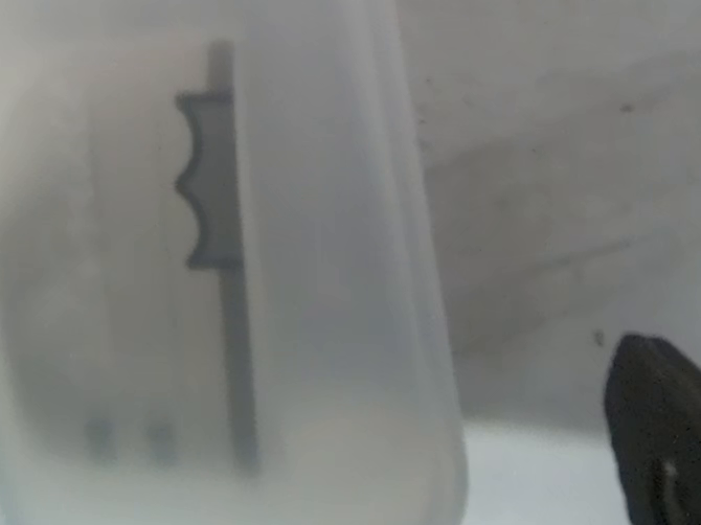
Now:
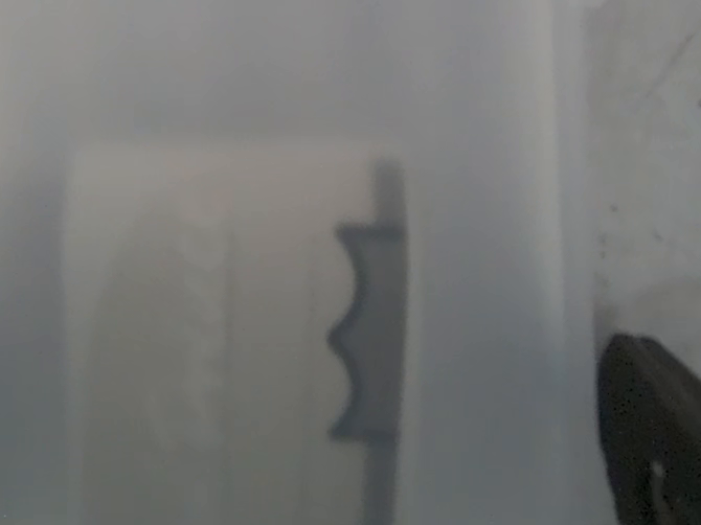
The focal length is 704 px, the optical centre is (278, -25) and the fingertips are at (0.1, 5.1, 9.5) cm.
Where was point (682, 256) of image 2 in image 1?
[494, 121]
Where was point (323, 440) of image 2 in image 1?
[182, 269]
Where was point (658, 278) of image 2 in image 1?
[473, 142]
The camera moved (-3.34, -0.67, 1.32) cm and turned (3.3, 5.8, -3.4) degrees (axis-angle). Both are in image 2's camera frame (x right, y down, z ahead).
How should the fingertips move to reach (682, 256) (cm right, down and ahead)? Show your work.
Match in image 1: (494, 121)
Lens distortion: small
Without the rotation = (494, 121) rotated by (-3.3, -5.8, 3.4) degrees = (411, 170)
Shift in x = 411 - 682 = -271 px
Pixels from centre = 411 - 278 = 133 px
Depth = (focal length * move right - pixels from centre * move ahead) / shift = (704 * (-3.34) - 133 * 1.32) / (-271) = (-2351.36 - 175.56) / (-271) = -2526.92 / (-271) = 9.3 cm
Right of the camera ~ 5.4 cm
Down from the camera ~ 3.5 cm
Offset = (right, down, depth) - fingertips = (5.4, 3.5, 9.3) - (0.1, 5.1, 9.5) = (5.3, -1.6, -0.2) cm
If I closed now, would that point be between the fingertips? no
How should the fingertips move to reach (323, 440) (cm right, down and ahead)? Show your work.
Match in image 1: (182, 269)
Lens distortion: small
Without the rotation = (182, 269) rotated by (-3.3, -5.8, 3.4) degrees = (85, 316)
Shift in x = 85 - 323 = -238 px
Pixels from centre = 85 - 278 = -193 px
Depth = (focal length * move right - pixels from centre * move ahead) / shift = (704 * (-3.34) - (-193) * 1.32) / (-238) = (-2351.36 - (-254.76)) / (-238) = -2096.6 / (-238) = 8.8 cm
Right of the camera ~ 0.6 cm
Down from the camera ~ 5.4 cm
Offset = (right, down, depth) - fingertips = (0.6, 5.4, 8.8) - (0.1, 5.1, 9.5) = (0.5, 0.3, -0.7) cm
If I closed now, would that point be between the fingertips? yes
